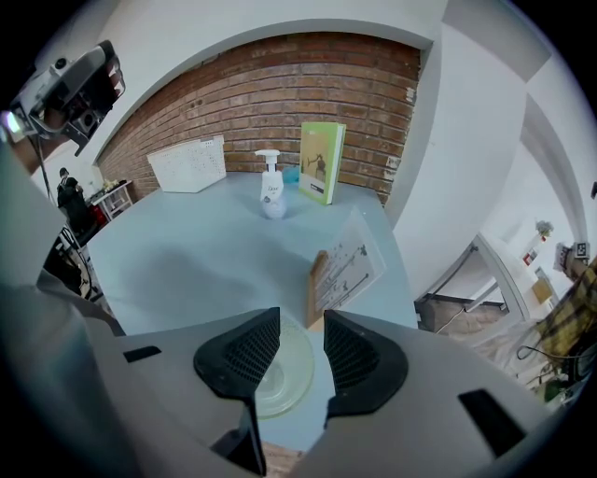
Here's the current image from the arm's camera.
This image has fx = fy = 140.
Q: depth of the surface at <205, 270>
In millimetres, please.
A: Approx. 241 mm.
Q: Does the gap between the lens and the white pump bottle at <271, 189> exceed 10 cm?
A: Yes.
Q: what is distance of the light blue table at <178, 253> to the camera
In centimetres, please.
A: Approx. 26.6 cm.
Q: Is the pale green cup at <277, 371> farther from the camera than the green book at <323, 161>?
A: No.
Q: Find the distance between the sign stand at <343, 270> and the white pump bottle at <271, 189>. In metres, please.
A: Approx. 0.252 m.
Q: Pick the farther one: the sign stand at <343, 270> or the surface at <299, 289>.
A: The surface at <299, 289>.
